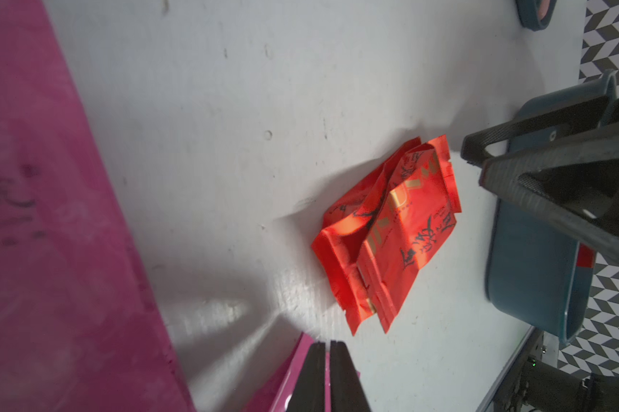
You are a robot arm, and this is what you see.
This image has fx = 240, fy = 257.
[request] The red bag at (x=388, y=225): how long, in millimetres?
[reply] 110 mm
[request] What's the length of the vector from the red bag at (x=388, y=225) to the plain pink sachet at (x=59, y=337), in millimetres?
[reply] 127 mm
